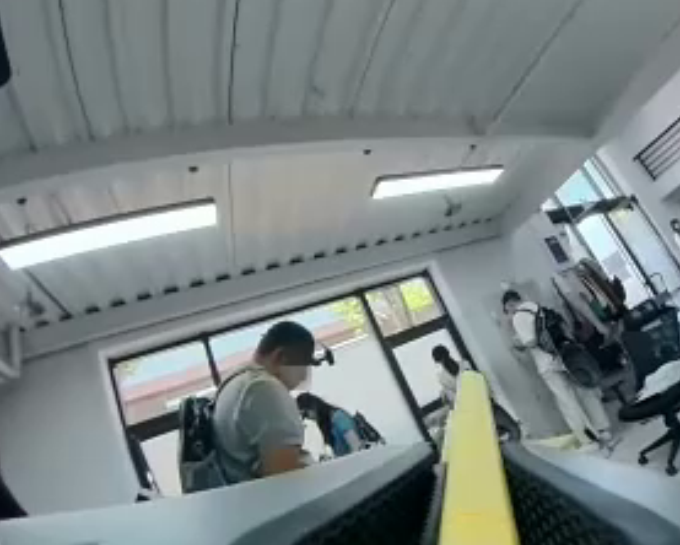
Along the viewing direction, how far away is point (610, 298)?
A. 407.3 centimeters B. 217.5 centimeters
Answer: A
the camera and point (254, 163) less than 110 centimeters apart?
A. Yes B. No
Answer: B
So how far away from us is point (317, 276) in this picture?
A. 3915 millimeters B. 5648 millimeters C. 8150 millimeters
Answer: A
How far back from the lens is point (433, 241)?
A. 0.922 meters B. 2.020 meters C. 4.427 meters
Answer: C
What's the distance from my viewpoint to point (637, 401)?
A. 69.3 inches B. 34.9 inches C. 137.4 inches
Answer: A
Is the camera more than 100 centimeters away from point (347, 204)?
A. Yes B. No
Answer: A
